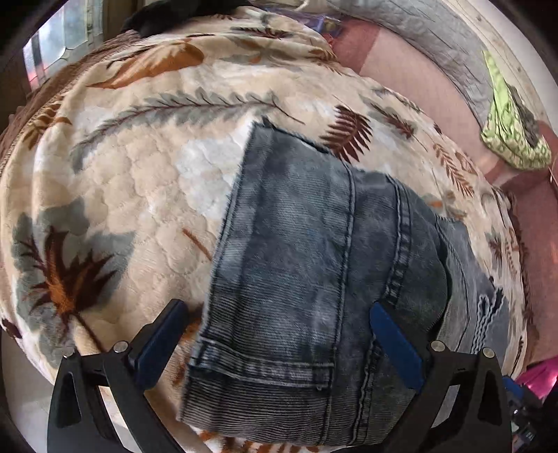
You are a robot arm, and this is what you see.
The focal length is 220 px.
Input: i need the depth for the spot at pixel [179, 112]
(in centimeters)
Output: 16.0 centimeters
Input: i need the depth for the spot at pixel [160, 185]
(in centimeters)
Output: 12.9 centimeters
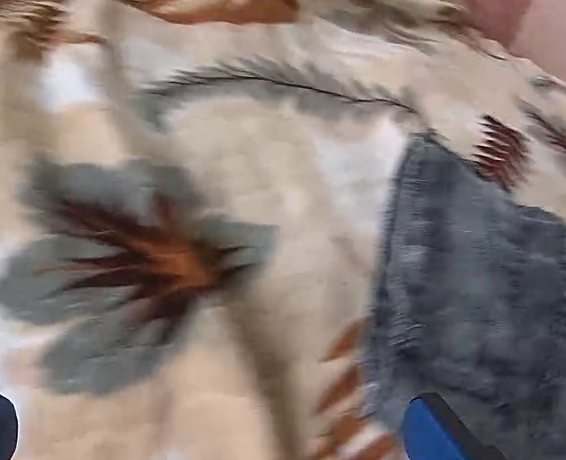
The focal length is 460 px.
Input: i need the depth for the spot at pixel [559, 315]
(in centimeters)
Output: 20.3 centimeters
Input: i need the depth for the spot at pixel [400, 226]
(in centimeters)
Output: 22.5 centimeters
